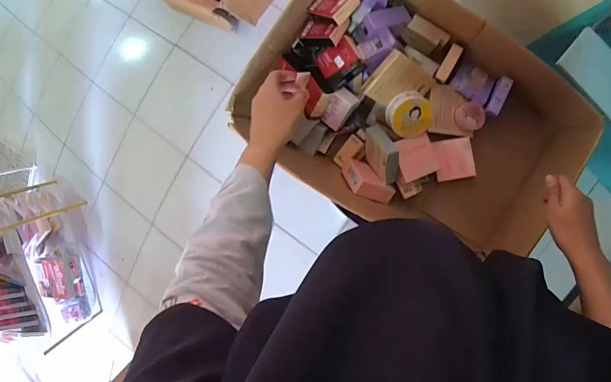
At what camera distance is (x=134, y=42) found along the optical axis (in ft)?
4.27

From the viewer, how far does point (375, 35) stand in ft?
2.05

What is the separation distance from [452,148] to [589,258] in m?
0.40

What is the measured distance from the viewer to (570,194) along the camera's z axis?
374 millimetres

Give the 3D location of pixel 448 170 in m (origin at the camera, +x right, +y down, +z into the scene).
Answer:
(0.271, -0.045, 0.705)

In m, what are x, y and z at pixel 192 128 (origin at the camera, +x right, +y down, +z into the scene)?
(-0.403, -0.230, 1.320)

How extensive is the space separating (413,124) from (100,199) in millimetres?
1295

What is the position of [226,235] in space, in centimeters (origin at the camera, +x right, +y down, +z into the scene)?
(-7.9, 4.1, 37.4)

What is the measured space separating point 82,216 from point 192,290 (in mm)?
1376

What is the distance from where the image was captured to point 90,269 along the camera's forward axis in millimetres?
1390

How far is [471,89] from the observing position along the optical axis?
67.3cm

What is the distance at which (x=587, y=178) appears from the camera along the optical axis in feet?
3.55

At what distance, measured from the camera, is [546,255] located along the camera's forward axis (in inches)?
20.38

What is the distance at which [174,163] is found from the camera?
4.472 feet

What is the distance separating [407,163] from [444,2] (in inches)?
12.43

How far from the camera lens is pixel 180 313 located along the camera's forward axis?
297mm
